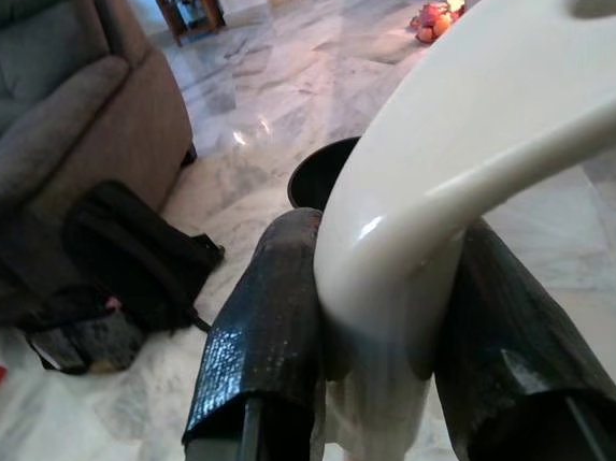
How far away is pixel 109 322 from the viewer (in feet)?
3.481

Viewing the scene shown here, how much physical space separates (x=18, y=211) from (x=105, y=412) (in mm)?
518

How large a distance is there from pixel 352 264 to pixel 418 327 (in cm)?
1.5

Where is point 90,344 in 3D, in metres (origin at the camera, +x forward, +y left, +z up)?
(1.071, 0.534, -0.280)

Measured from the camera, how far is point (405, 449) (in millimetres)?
104

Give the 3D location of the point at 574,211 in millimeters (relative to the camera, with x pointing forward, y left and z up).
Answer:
(1075, -648, 47)

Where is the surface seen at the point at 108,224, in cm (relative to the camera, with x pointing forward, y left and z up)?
(105.5, 48.8, 1.6)

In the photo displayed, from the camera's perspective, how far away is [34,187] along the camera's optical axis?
0.948 metres

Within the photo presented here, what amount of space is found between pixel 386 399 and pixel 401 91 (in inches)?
2.14

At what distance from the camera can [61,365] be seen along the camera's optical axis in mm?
1119

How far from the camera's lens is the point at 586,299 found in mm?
932

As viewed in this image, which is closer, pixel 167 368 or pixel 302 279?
pixel 302 279

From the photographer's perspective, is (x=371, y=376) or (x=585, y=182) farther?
(x=585, y=182)

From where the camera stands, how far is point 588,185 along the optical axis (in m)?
1.116

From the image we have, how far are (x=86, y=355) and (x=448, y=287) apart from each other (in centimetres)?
121.1

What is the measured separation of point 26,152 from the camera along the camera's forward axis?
3.149ft

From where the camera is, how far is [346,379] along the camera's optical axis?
0.077 meters

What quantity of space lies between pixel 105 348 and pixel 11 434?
0.329m

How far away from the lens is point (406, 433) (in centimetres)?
9.8

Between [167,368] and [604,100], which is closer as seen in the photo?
[604,100]
